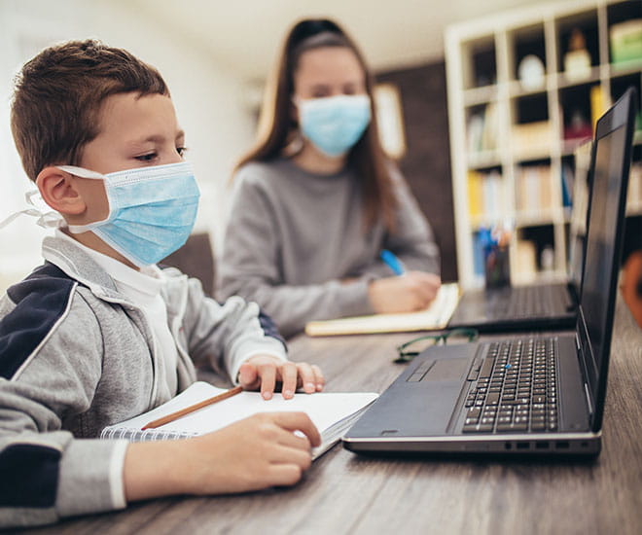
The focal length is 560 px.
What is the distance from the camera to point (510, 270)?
162cm

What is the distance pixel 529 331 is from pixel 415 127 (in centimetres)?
455

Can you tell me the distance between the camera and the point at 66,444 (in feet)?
1.70

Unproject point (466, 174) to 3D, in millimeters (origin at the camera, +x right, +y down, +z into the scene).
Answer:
(916, -585, 3545)

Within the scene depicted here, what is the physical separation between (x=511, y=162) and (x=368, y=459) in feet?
10.4

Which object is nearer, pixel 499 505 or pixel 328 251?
pixel 499 505

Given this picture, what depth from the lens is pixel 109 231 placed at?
0.77 metres

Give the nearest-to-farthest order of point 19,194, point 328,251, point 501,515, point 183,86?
point 501,515 < point 328,251 < point 19,194 < point 183,86

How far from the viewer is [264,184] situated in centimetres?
167

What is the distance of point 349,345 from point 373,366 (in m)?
0.19

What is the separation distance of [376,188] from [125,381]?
120 centimetres

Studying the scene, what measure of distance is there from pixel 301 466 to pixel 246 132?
5182 mm

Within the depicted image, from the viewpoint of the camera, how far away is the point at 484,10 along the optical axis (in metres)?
4.18

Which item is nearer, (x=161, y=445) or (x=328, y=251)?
(x=161, y=445)

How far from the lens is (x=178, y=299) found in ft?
3.04

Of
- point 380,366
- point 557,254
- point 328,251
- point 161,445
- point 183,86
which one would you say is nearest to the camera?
point 161,445

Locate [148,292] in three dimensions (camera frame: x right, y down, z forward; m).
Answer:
(-0.25, 0.04, 0.82)

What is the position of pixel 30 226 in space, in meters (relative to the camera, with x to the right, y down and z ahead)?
(-1.44, -0.21, 2.80)

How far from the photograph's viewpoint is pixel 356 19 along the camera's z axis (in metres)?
4.21

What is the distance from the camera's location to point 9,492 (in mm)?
485

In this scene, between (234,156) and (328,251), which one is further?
(234,156)

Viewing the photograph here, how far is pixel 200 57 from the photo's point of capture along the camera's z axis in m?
4.57

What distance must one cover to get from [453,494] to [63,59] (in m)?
0.70
